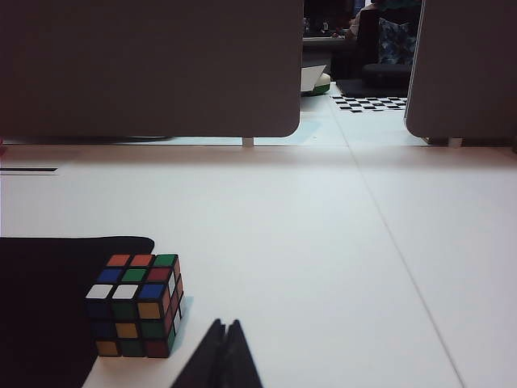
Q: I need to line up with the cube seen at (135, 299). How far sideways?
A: 8.5 cm left, more or less.
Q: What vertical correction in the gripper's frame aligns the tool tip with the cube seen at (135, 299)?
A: Shift 12.1 cm down.
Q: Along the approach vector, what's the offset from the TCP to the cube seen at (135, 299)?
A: The cube seen at (135, 299) is 12.1 cm ahead.
